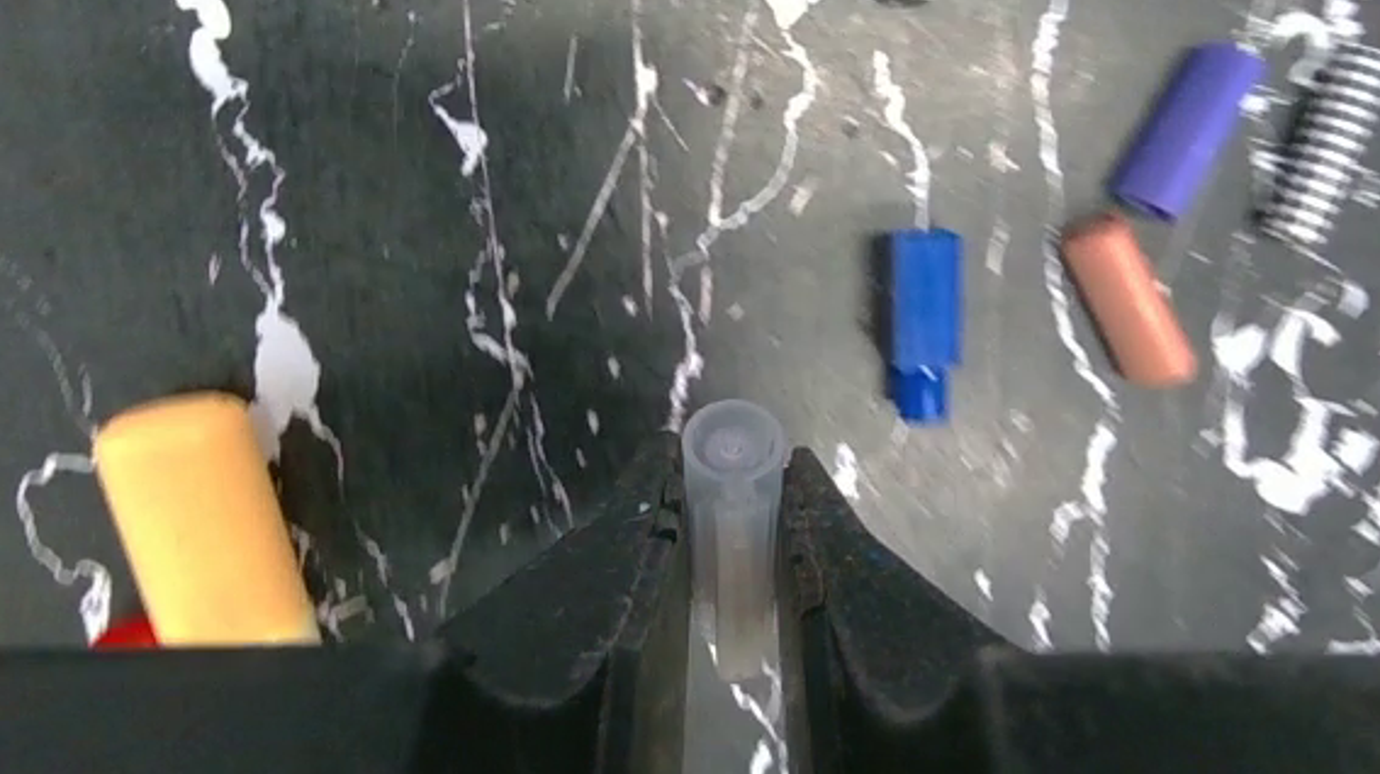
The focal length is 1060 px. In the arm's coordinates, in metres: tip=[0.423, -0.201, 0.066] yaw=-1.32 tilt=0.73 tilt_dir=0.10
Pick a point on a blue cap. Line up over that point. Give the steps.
Blue cap: pixel (923, 320)
Going straight down, the gripper lands at: (707, 405)
Offset right in the image ~ 0.035 m
Offset up in the image ~ 0.017 m
Image right, in the arm's axes = (cos(yaw), sin(yaw)) = (cos(-1.32), sin(-1.32)) = (0.248, -0.969)
Image up, in the arm's axes = (-sin(yaw), cos(yaw)) = (0.969, 0.248)
Move = offset right * image right + offset up * image up = 0.035 * (0.248, -0.969) + 0.017 * (0.969, 0.248) = (0.025, -0.030) m
Goal = tip + move = (0.423, -0.201) + (0.025, -0.030) = (0.448, -0.231) m
Distance to move = sqrt(0.025**2 + (-0.030)**2) = 0.039 m
Lined up before moving (within 0.02 m)? 0.039 >= 0.02, so no
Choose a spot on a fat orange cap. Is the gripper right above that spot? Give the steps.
Fat orange cap: pixel (200, 514)
Going straight down, the gripper lands at: (707, 405)
Offset right in the image ~ -0.081 m
Offset up in the image ~ -0.012 m
Image right, in the arm's axes = (cos(yaw), sin(yaw)) = (cos(-1.32), sin(-1.32)) = (0.248, -0.969)
Image up, in the arm's axes = (-sin(yaw), cos(yaw)) = (0.969, 0.248)
Move = offset right * image right + offset up * image up = -0.081 * (0.248, -0.969) + (-0.012) * (0.969, 0.248) = (-0.032, 0.076) m
Goal = tip + move = (0.423, -0.201) + (-0.032, 0.076) = (0.391, -0.125) m
Distance to move = sqrt((-0.032)**2 + 0.076**2) = 0.082 m
Lined up (within 0.02 m)? 0.082 >= 0.02, so no
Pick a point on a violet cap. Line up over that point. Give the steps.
Violet cap: pixel (1186, 130)
Going straight down, the gripper lands at: (707, 405)
Offset right in the image ~ 0.082 m
Offset up in the image ~ 0.049 m
Image right, in the arm's axes = (cos(yaw), sin(yaw)) = (cos(-1.32), sin(-1.32)) = (0.248, -0.969)
Image up, in the arm's axes = (-sin(yaw), cos(yaw)) = (0.969, 0.248)
Move = offset right * image right + offset up * image up = 0.082 * (0.248, -0.969) + 0.049 * (0.969, 0.248) = (0.068, -0.067) m
Goal = tip + move = (0.423, -0.201) + (0.068, -0.067) = (0.491, -0.268) m
Distance to move = sqrt(0.068**2 + (-0.067)**2) = 0.095 m
Lined up before moving (within 0.02 m)? 0.095 >= 0.02, so no
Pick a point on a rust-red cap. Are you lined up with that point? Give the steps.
Rust-red cap: pixel (1128, 300)
Going straight down, the gripper lands at: (707, 405)
Offset right in the image ~ 0.073 m
Offset up in the image ~ 0.019 m
Image right, in the arm's axes = (cos(yaw), sin(yaw)) = (cos(-1.32), sin(-1.32)) = (0.248, -0.969)
Image up, in the arm's axes = (-sin(yaw), cos(yaw)) = (0.969, 0.248)
Move = offset right * image right + offset up * image up = 0.073 * (0.248, -0.969) + 0.019 * (0.969, 0.248) = (0.037, -0.066) m
Goal = tip + move = (0.423, -0.201) + (0.037, -0.066) = (0.460, -0.267) m
Distance to move = sqrt(0.037**2 + (-0.066)**2) = 0.076 m
Lined up (within 0.02 m)? 0.076 >= 0.02, so no
